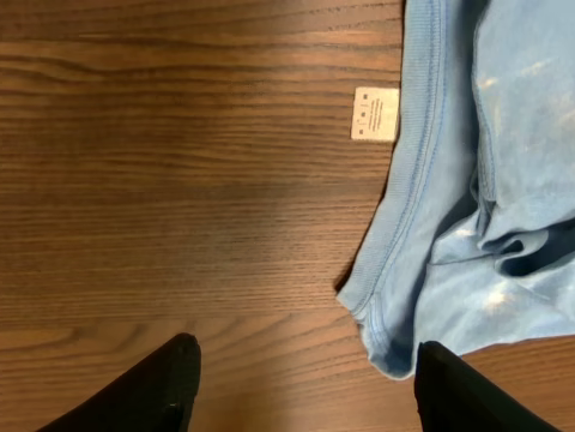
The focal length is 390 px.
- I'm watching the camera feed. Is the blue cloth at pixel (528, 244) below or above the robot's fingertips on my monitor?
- above
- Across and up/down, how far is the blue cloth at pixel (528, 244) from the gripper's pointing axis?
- right: 0.131m, down: 0.044m
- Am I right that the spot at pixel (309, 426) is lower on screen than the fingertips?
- yes
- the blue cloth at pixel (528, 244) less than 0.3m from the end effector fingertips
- yes
